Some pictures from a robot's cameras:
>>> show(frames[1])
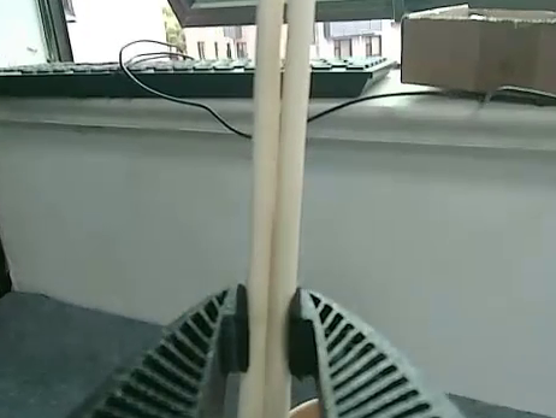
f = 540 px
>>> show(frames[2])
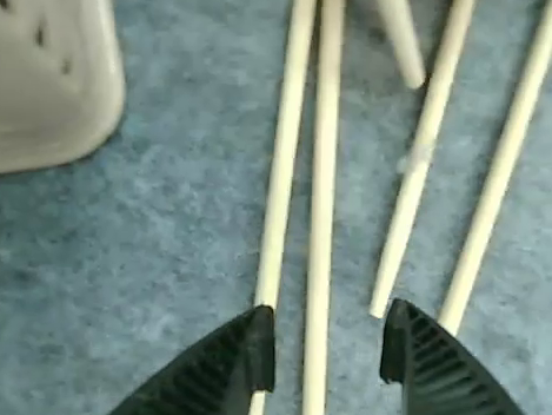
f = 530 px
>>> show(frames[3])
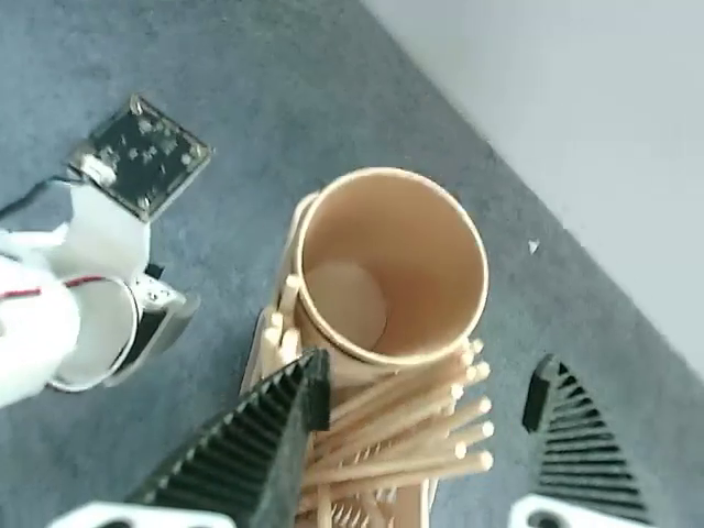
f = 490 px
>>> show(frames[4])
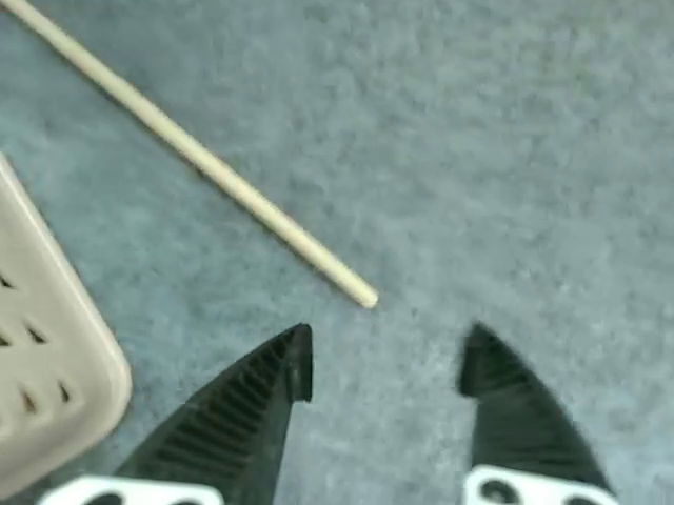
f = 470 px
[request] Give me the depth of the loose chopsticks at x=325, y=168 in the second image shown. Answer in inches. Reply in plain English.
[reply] The camera is 5.4 inches from the loose chopsticks at x=325, y=168 in the second image shown.
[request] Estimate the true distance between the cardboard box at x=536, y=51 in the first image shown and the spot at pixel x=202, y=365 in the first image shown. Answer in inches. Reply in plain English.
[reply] My estimate is 14.6 inches.
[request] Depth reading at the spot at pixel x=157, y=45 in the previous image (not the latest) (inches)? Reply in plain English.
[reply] 17.0 inches.
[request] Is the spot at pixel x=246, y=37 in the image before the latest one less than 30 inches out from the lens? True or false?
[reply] true
